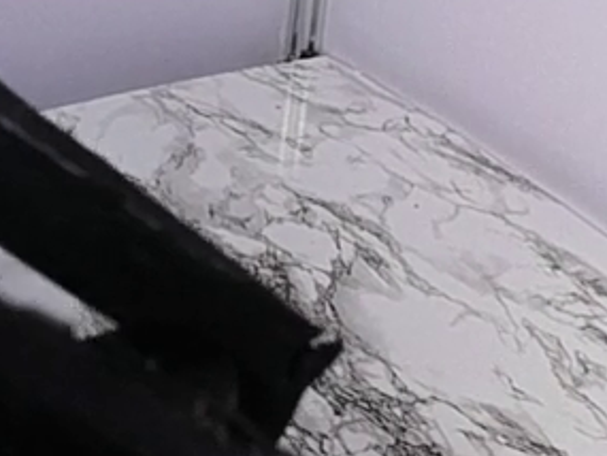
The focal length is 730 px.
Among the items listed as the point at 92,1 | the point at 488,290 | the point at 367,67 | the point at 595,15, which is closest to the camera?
the point at 488,290

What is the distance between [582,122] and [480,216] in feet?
0.452

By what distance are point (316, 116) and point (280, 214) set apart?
175 millimetres

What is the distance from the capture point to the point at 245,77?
0.722m

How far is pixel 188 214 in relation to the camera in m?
0.509

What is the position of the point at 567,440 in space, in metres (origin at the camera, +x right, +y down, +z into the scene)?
(0.154, 0.114, 0.390)

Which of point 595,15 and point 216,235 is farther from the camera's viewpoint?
point 595,15

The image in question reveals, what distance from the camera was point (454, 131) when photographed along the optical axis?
70.3cm

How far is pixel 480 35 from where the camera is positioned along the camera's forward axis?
0.673m

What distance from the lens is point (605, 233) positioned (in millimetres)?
586

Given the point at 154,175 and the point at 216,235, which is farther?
the point at 154,175

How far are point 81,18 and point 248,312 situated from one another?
26.09 inches

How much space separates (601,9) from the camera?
1.850ft

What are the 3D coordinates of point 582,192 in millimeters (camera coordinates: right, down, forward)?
(247, -34, 621)

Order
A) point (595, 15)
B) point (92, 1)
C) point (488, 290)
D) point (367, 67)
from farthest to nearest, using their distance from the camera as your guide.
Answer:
point (367, 67)
point (92, 1)
point (595, 15)
point (488, 290)

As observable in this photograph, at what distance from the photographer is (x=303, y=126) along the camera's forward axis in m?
0.650

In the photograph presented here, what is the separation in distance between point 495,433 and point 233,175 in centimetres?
28.2

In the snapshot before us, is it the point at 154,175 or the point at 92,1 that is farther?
the point at 92,1

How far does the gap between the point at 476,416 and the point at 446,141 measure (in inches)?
13.04

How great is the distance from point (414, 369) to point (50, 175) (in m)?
0.375

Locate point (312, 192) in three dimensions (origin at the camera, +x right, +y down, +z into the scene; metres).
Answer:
(0.007, -0.026, 0.559)

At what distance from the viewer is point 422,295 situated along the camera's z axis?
0.475m

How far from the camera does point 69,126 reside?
594 millimetres
